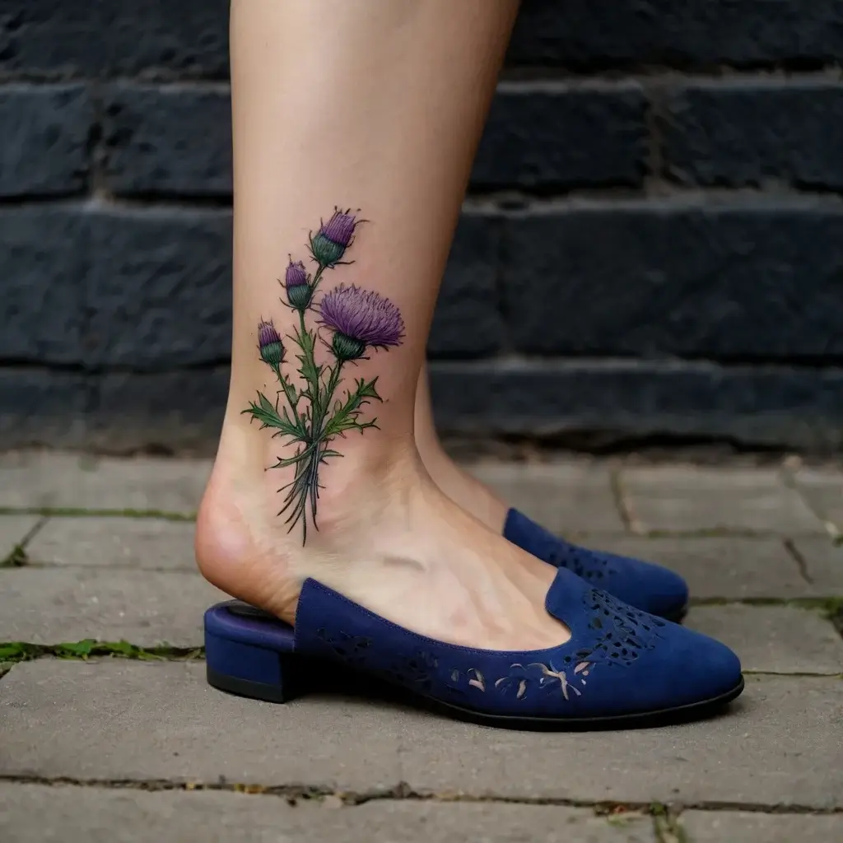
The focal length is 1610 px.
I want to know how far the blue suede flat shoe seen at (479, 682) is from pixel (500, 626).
2.9 cm
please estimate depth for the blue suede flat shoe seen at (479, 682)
75.7 cm
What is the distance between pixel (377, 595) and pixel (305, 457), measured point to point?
7.4 cm
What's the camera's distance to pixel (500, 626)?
76.6 cm
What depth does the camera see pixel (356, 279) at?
75.2 cm
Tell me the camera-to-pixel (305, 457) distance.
76.6 cm
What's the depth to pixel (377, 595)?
76.5 cm
